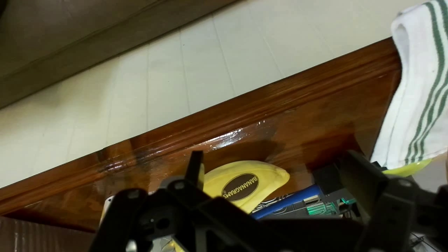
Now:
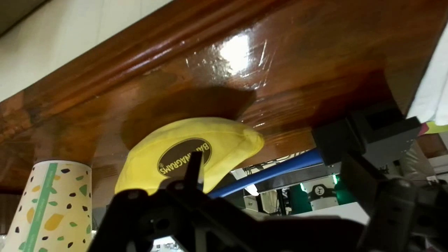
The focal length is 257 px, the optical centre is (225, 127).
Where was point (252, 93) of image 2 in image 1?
[282, 145]
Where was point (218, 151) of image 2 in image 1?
[263, 182]
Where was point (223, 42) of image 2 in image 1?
[279, 116]
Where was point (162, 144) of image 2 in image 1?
[224, 177]
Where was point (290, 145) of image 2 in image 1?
[293, 184]
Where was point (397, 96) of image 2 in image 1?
[363, 149]
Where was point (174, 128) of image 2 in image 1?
[231, 167]
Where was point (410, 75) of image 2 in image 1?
[371, 136]
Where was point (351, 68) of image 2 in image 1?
[340, 131]
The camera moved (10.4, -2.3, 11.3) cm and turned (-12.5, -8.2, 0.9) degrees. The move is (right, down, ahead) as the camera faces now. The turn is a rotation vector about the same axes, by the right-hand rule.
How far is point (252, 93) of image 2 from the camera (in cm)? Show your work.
Match in image 1: (282, 145)
Lens distortion: small
Without the rotation = (282, 145) rotated by (12.5, 8.2, -0.9) degrees = (323, 87)
Parallax in x = 323 - 252 = 71 px
Pixels from centre = 323 - 225 = 98 px
Depth = (focal length × move right - pixels from centre × move ahead) / parallax = (257 × 10.4 - 98 × 11.3) / 71 = (2672.8 - 1107.4) / 71 = 1565.4 / 71 = 22.0 cm
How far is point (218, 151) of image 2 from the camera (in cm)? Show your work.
Match in image 1: (263, 182)
Lens distortion: small
Without the rotation = (263, 182) rotated by (12.5, 8.2, -0.9) degrees = (301, 125)
Parallax in x = 301 - 218 = 83 px
Pixels from centre = 301 - 225 = 76 px
Depth = (focal length × move right - pixels from centre × move ahead) / parallax = (257 × 10.4 - 76 × 11.3) / 83 = (2672.8 - 858.8) / 83 = 1814 / 83 = 21.9 cm
